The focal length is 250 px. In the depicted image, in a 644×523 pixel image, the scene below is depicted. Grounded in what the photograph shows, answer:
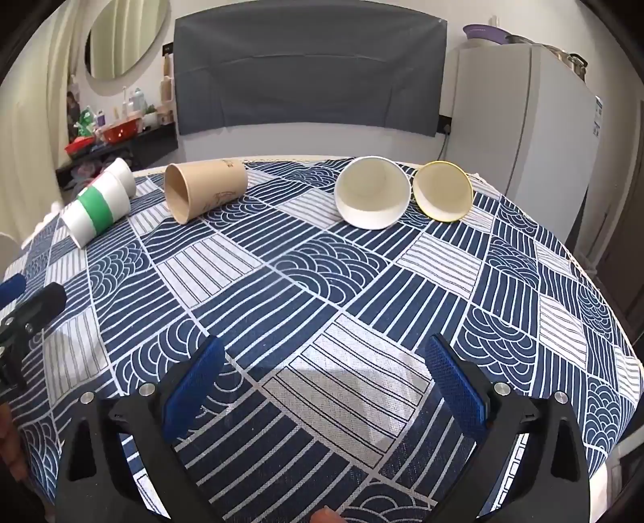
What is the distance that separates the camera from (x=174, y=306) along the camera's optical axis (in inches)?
6.13

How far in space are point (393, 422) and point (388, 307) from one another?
0.269ft

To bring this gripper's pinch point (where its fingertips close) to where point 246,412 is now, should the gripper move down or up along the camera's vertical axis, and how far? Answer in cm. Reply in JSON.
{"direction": "down", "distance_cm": 3.8}

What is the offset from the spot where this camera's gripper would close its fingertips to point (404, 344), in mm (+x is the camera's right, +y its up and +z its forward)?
(51, -12, 15)

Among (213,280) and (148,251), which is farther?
(148,251)

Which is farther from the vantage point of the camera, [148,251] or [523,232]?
[523,232]

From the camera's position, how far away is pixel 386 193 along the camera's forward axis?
0.797 feet

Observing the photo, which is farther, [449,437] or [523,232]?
[523,232]

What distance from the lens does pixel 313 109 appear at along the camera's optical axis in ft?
2.81

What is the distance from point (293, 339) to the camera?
145 millimetres

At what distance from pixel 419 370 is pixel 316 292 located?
0.290 ft

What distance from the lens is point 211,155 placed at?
0.96 metres

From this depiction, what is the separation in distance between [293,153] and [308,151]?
6.9 cm

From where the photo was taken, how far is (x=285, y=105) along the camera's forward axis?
2.758 ft

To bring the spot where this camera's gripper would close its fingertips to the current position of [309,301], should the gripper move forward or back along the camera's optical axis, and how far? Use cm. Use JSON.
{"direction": "forward", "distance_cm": 4.0}

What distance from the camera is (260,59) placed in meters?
0.70

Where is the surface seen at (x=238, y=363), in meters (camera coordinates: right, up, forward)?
(-0.047, -0.055, 0.129)

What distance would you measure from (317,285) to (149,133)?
1.00 meters

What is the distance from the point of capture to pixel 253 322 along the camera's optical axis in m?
0.15

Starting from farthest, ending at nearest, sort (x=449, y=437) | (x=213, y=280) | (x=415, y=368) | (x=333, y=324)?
(x=213, y=280)
(x=333, y=324)
(x=415, y=368)
(x=449, y=437)

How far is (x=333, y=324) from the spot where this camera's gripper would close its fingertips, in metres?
0.03

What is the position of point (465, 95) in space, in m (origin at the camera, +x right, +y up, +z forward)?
(0.599, 0.715, 0.716)

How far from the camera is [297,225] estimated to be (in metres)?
0.25

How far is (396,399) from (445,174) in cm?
25.0

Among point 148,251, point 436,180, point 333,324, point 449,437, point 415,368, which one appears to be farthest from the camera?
point 436,180

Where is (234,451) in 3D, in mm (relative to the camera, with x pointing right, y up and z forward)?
(-42, -89, 89)

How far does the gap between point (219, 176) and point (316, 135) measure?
2.735ft
